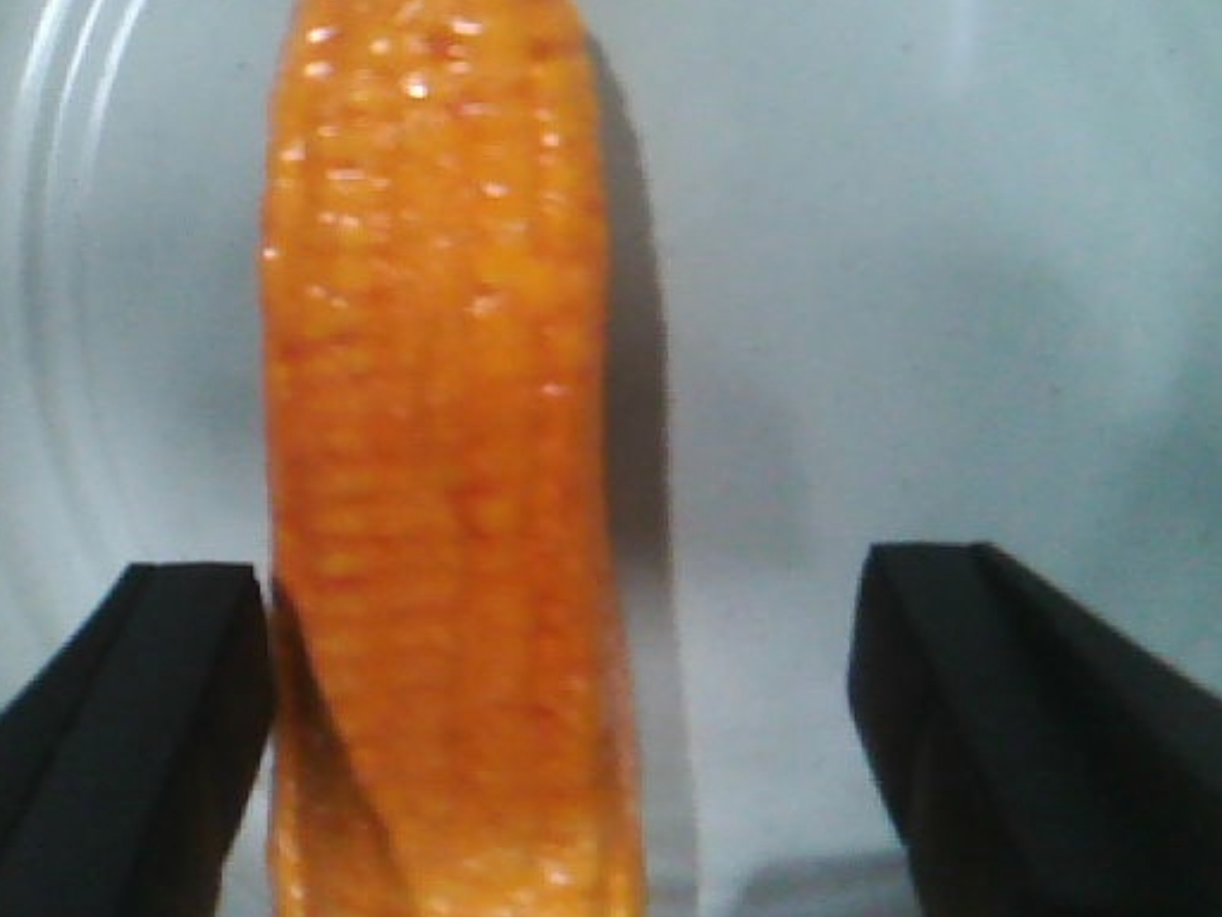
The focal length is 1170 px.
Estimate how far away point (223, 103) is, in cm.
15.8
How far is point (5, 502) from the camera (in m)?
0.16
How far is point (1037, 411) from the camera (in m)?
0.14
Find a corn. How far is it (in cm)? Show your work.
Position in the image: (457, 734)
Endpoints: (268, 390), (600, 384)
Span in pixels = √((600 - 268)² + (390 - 384)²) = 332 px
True span ≈ 3.5 cm
Depth = focal length × true span / span in pixels = 1170 × 3.5 / 332 = 12.3 cm
